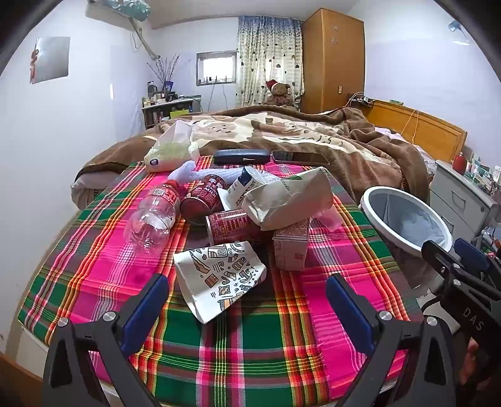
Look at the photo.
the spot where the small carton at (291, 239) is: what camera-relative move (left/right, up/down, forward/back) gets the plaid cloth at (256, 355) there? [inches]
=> right 1.4 / up 3.9 / forward 1.9
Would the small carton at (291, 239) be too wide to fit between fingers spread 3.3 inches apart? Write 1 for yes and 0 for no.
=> 0
